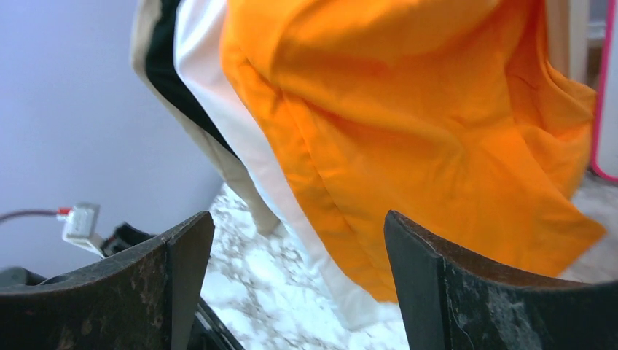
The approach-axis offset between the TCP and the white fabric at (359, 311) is 6.2 cm.
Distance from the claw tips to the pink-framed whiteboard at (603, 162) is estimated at 40.2 cm.
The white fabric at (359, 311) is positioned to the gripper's right.
